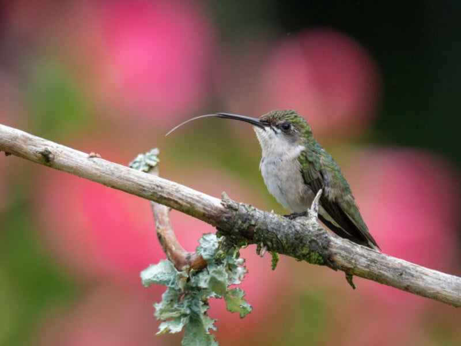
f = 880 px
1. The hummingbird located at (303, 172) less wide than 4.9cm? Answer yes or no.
yes
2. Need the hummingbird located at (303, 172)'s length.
7.8cm
